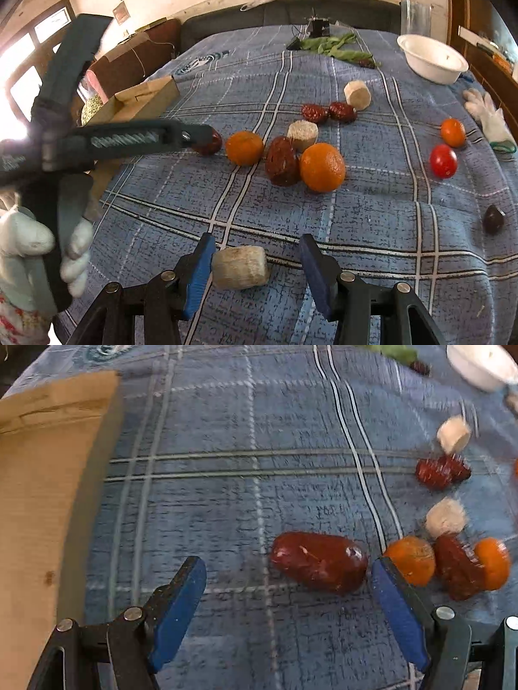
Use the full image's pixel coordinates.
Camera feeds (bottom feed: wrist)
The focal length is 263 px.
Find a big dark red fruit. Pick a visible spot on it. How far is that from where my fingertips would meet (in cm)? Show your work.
Where the fingertips would meet: pixel (288, 557), depth ≈ 13.1 cm
Big dark red fruit: pixel (320, 562), depth ≈ 11.3 cm
Ahead = object depth - fingertip depth = 11.3 - 13.1 = -1.8 cm
Right of the fingertips ≈ 1.4 cm
Down from the fingertips ≈ -0.2 cm
Distance = √(ahead² + right² + down²) = √((-1.8)² + 1.4² + (-0.2)²) = 2.3 cm
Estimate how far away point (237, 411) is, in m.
0.189
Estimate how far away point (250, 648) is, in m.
0.107
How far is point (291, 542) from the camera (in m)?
0.120
